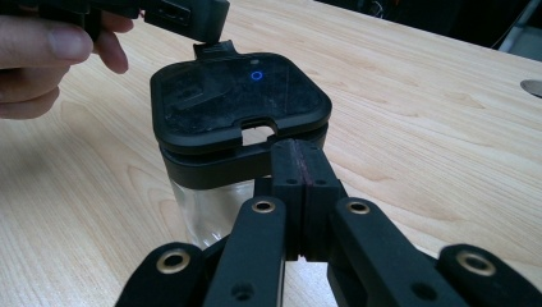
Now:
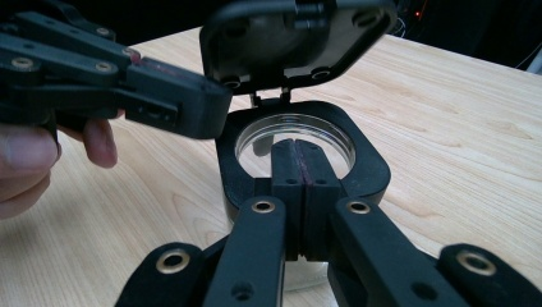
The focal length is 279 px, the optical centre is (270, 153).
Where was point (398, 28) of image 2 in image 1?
[376, 12]
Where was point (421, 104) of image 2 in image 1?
[383, 77]
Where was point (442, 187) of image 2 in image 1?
[397, 153]
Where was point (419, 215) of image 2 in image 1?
[372, 179]
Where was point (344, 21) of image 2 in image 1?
out of view
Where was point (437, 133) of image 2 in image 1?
[397, 104]
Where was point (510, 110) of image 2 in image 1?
[467, 83]
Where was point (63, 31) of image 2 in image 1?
out of view
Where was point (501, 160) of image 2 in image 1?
[454, 128]
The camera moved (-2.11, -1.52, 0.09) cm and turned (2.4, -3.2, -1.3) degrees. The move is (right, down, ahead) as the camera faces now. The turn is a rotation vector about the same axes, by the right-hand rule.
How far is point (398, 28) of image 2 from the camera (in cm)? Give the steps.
In image 1: (376, 12)
Lens distortion: small
With the camera's turn undone = (376, 12) rotated by (-2.4, 3.2, 1.3) degrees = (395, 26)
Shift in x = 395 - 398 = -3 px, too small to triangulate
Depth ≈ 164.4 cm
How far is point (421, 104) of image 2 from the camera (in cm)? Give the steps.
In image 1: (383, 77)
Lens distortion: small
With the camera's turn undone = (383, 77) rotated by (-2.4, 3.2, 1.3) degrees = (402, 90)
Shift in x = 402 - 421 = -19 px
Pixels from centre = 402 - 270 = 132 px
Depth = (focal length · move right - pixels from centre · move ahead) / shift = (279 · (-2.11) - 132 · 0.09) / (-19) = (-588.69 - 11.88) / (-19) = -600.57 / (-19) = 31.6 cm
